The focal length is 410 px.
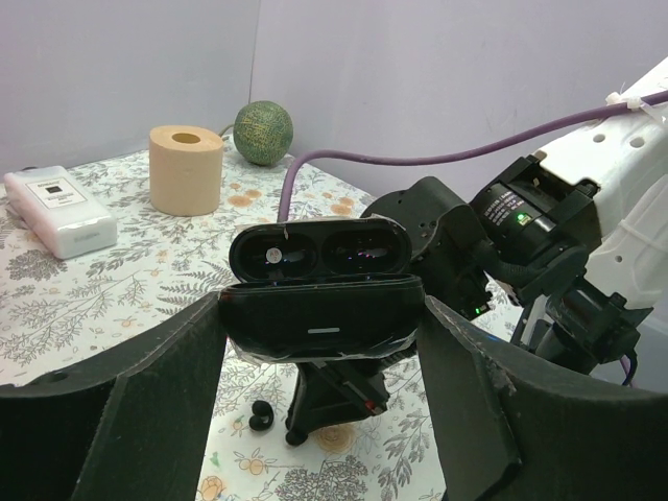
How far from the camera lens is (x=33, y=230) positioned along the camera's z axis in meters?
0.503

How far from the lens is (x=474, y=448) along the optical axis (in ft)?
0.297

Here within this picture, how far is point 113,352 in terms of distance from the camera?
0.300ft

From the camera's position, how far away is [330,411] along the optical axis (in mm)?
349

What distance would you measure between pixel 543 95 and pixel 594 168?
0.467m

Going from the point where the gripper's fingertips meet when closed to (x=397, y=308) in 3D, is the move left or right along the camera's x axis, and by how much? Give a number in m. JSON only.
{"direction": "right", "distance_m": 0.024}

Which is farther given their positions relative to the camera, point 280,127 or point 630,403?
point 280,127

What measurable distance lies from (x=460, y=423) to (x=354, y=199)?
2.336 feet

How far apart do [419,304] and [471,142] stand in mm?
683

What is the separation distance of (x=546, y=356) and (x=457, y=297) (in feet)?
0.972

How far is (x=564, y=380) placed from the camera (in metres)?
0.074

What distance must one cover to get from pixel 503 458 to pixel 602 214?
25.1 centimetres

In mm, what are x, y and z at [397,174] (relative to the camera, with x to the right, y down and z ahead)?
(145, -162, 834)

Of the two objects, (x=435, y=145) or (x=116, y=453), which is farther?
(x=435, y=145)

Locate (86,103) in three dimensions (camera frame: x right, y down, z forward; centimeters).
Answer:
(-39.7, -24.9, 67.0)

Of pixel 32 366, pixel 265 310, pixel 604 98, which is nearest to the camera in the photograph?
pixel 265 310

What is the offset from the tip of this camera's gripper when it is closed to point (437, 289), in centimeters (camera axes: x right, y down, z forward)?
(7.1, 0.4, 10.5)

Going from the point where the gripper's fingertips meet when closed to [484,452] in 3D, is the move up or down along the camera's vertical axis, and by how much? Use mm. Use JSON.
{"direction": "down", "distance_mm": 23}

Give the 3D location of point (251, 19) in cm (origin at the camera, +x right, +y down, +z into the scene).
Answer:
(-16.0, -50.2, 86.6)

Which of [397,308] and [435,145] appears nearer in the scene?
[397,308]

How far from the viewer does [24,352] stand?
1.250 ft

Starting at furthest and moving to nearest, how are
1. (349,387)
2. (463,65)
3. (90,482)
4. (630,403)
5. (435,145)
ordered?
(435,145) > (463,65) > (349,387) > (90,482) > (630,403)

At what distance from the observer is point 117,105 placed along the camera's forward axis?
0.716m

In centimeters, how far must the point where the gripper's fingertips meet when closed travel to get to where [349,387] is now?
18.2

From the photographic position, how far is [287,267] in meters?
0.149

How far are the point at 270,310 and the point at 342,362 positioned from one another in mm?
179

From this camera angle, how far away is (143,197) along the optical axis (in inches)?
25.24
